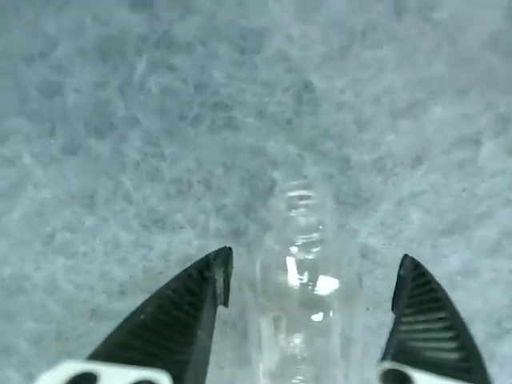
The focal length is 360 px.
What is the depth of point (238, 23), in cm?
11.0
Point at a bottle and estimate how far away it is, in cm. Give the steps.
Location: (305, 303)
Endpoints: (256, 280), (360, 280)
Span in the image = 360 - 256 = 104 px
True span ~ 4.2 cm
Depth = focal length * true span / span in the image = 360 * 4.2 / 104 = 14.5 cm
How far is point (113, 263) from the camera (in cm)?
14.4
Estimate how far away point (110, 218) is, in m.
0.14
